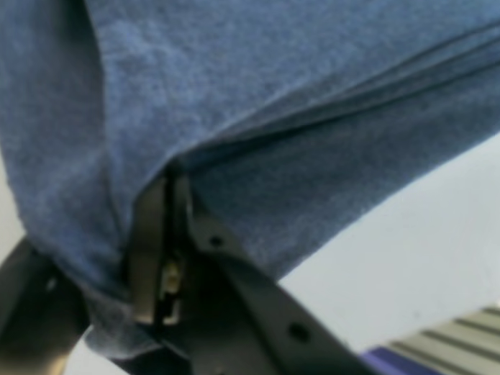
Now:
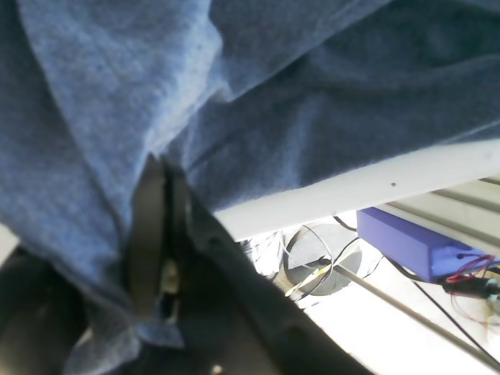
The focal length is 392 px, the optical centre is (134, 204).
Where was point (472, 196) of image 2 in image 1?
[437, 333]
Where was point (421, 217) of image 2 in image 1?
[403, 350]
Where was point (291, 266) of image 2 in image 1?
out of view
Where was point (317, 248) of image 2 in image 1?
hidden
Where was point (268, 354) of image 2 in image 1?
on the gripper
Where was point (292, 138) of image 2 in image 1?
hidden
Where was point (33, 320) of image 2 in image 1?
on the gripper
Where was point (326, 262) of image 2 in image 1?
out of view
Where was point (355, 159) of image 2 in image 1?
hidden
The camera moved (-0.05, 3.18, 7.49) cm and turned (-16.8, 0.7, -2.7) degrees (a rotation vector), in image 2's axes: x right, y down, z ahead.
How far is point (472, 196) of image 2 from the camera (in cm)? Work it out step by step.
Match in image 1: (437, 333)
Lens distortion: small
With the camera's turn undone = (437, 333) rotated by (16.8, -0.7, 2.7) degrees = (410, 226)
Shift in x = 410 − 472 = -62 px
Pixels from centre = 410 − 134 = 276 px
Depth = (focal length × move right − pixels from centre × move ahead) ÷ shift = (392 × (-0.05) − 276 × 7.49) ÷ (-62) = (-19.6 − 2067.24) ÷ (-62) = -2086.84 ÷ (-62) = 33.7 cm
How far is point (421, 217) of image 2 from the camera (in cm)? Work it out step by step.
Match in image 1: (403, 350)
Lens distortion: small
With the camera's turn undone = (403, 350) rotated by (16.8, -0.7, 2.7) degrees = (375, 239)
Shift in x = 375 − 421 = -46 px
Pixels from centre = 375 − 134 = 241 px
Depth = (focal length × move right − pixels from centre × move ahead) ÷ shift = (392 × (-0.05) − 241 × 7.49) ÷ (-46) = (-19.6 − 1805.09) ÷ (-46) = -1824.69 ÷ (-46) = 39.7 cm
